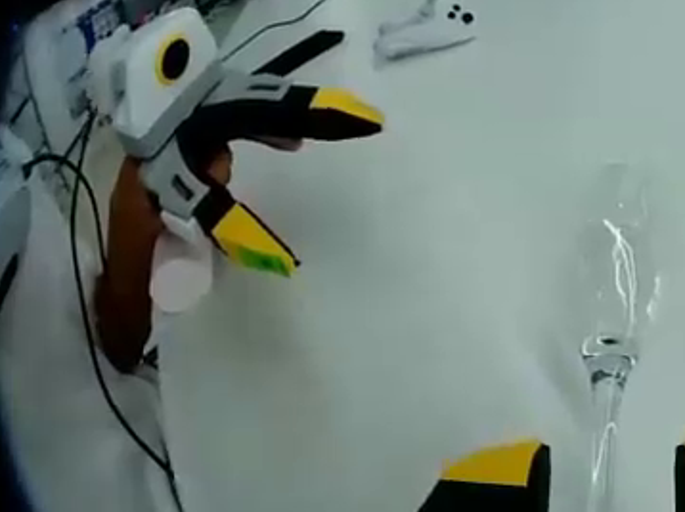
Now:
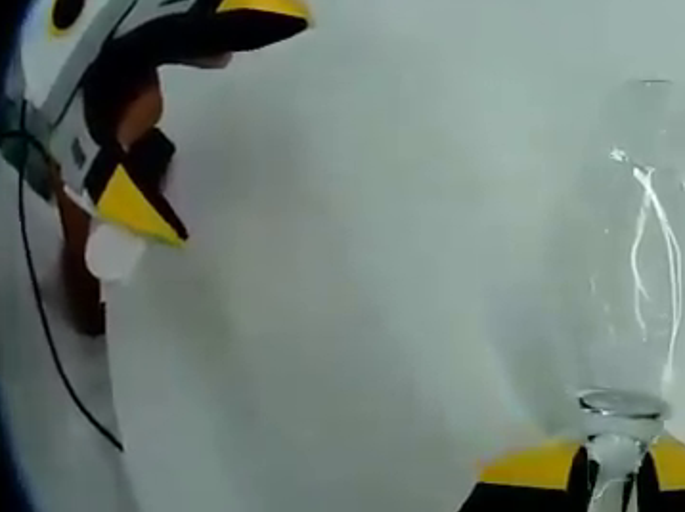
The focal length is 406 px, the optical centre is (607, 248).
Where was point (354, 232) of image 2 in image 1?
[410, 273]
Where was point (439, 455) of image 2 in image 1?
[479, 418]
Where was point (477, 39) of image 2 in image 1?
[486, 141]
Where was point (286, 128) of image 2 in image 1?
[341, 201]
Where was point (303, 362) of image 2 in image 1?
[370, 361]
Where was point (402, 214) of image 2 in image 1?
[446, 261]
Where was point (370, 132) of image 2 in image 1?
[414, 207]
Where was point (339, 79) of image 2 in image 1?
[381, 167]
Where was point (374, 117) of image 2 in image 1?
[415, 196]
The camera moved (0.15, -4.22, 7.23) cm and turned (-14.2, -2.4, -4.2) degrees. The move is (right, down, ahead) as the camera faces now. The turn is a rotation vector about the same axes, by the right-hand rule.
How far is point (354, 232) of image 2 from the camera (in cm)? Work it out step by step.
In image 1: (410, 273)
Lens distortion: too large to triangulate
Estimated depth ≈ 15.2 cm
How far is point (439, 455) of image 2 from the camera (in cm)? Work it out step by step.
In image 1: (479, 418)
Lens distortion: too large to triangulate
Estimated depth ≈ 12.2 cm
